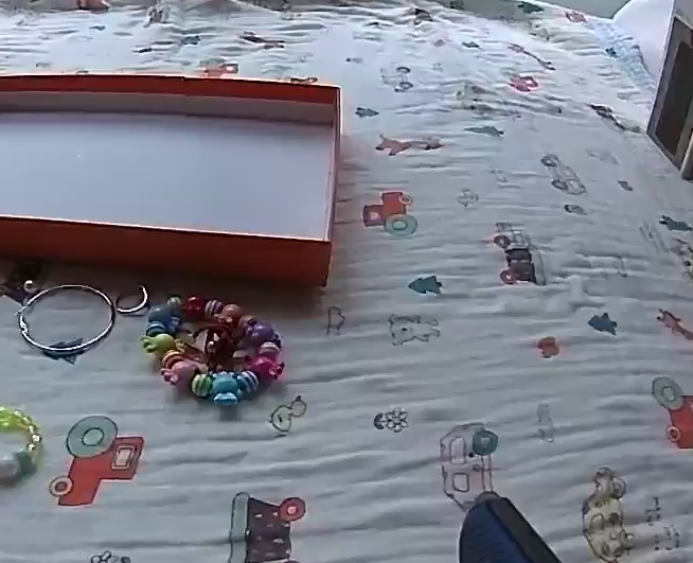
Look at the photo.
> How far does the camera sit from the point at [388, 382]?
The distance between the lens and the point at [388, 382] is 306 mm.
> Measure the straight-line distance from the point at [375, 347] to the point at [107, 109].
The distance from the point at [375, 347] to the point at [107, 109] is 296 mm.
> 300 mm — is the point at [107, 109] closer than that to the camera? (yes/no)
No.
> How far off is the point at [375, 347] from whoever took this picture?
The point at [375, 347] appears at a camera distance of 322 mm.
> How far away does the point at [673, 393] sit from the point where this was shot?
The camera depth at the point at [673, 393] is 323 mm.
> is the point at [581, 447] nearer to camera compared to the point at [481, 69]
(yes/no)
Yes.
